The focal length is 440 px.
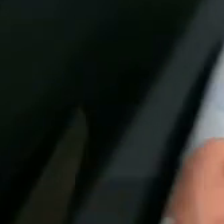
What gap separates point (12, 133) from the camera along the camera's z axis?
1.068ft

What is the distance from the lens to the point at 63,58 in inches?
13.65

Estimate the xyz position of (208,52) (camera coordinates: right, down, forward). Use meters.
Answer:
(0.071, -0.044, 0.323)

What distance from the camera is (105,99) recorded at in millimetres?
324

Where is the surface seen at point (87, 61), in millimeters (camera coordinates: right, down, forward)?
(-16, -37, 342)

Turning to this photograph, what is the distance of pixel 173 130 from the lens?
0.991 ft

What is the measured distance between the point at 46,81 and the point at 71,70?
1.9 cm

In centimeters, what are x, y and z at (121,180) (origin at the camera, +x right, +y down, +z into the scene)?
(0.7, 4.5, 29.3)

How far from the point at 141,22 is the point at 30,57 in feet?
0.283

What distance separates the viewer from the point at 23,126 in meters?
0.326

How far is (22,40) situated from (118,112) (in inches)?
3.83

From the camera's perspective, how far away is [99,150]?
0.305 m

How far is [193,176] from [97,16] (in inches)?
8.45

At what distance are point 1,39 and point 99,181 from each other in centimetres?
14.0

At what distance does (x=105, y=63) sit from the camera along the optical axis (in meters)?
0.338

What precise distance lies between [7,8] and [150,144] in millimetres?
162

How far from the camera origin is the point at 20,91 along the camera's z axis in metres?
0.340

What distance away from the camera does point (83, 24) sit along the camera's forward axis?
0.357 metres
